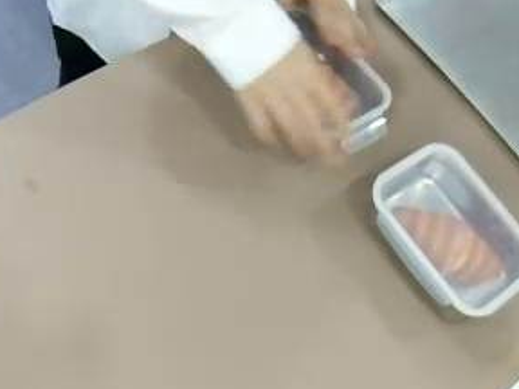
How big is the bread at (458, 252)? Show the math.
Actual size ~ 11.9 cm
Edge pixels: (414, 209), (487, 281)
Size in pixels = sqrt((487 - 414)**2 + (281 - 209)**2) = 103 px
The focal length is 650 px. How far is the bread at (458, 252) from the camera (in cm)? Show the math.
Distance = focal length * actual size / size in pixels = 650 * 11.9 / 103 = 75.1 cm
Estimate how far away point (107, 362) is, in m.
0.65
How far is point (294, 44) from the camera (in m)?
0.63
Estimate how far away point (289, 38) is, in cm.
62.5
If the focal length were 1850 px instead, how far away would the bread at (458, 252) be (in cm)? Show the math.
Distance = focal length * actual size / size in pixels = 1850 * 11.9 / 103 = 213.7 cm
